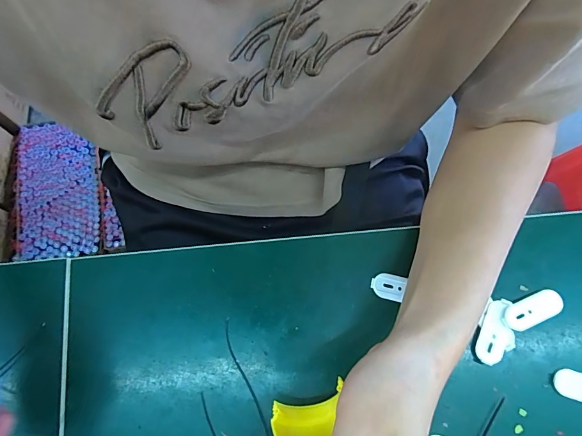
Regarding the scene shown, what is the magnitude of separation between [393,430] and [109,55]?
249mm

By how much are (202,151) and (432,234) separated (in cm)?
18.8

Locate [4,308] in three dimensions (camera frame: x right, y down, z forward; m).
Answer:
(-0.248, 0.079, 0.311)

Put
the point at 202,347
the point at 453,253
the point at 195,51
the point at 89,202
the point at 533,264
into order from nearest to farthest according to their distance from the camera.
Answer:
1. the point at 195,51
2. the point at 453,253
3. the point at 202,347
4. the point at 533,264
5. the point at 89,202

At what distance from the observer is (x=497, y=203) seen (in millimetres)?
267

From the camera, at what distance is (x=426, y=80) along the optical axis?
0.29m

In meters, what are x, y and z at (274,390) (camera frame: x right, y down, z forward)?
(-0.013, 0.130, 0.274)

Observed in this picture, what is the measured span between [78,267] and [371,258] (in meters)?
0.24

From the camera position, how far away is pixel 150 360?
0.28 metres

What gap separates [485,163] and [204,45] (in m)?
0.21

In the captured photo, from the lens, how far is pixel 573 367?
28.5cm

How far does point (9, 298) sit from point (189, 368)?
0.18m

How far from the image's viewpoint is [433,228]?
0.902 ft

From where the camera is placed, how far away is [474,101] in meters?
0.30

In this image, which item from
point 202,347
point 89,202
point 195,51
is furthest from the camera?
point 89,202

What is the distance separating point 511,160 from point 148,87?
0.26 m

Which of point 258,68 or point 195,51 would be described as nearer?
point 195,51

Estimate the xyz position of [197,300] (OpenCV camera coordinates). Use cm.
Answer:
(-7.6, 6.7, 29.5)

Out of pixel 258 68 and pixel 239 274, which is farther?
pixel 239 274

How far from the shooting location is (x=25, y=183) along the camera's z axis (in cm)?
103.1

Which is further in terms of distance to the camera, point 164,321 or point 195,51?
point 164,321

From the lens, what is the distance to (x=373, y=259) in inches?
12.12

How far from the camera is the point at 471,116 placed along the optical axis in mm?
320
